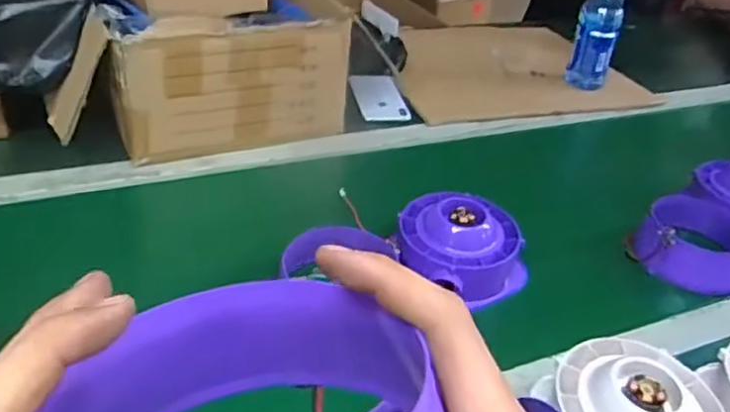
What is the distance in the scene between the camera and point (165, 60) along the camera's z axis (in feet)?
2.383

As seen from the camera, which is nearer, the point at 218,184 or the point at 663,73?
the point at 218,184

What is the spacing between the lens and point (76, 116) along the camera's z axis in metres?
0.735

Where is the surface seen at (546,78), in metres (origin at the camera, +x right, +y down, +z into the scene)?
(0.331, -0.233, 1.130)

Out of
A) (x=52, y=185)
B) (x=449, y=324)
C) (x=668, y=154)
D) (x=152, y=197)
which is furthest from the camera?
(x=668, y=154)

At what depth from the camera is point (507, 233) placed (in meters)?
0.683

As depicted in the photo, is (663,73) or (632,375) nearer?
(632,375)

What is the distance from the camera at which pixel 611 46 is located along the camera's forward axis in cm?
104.4

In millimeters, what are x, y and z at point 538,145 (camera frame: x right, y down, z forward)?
(399, -142, 1439)

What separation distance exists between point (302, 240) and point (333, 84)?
29.9cm

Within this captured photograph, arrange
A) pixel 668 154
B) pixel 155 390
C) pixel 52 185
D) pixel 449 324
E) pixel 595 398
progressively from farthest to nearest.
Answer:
pixel 668 154, pixel 52 185, pixel 595 398, pixel 155 390, pixel 449 324

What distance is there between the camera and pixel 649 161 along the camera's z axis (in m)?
1.415

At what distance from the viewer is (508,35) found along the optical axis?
3.752 ft

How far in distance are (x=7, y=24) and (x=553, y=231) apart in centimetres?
116.2

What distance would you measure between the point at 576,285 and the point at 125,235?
1.045m

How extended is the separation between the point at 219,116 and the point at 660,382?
56.2 cm

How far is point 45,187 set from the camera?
2.480 ft

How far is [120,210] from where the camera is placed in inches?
33.67

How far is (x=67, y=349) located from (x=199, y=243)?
76.6 centimetres

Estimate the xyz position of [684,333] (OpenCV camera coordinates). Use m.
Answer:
(0.312, 0.121, 0.628)

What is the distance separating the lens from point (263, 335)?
248 mm

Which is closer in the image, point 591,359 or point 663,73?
point 591,359

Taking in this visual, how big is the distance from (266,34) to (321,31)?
7.3cm
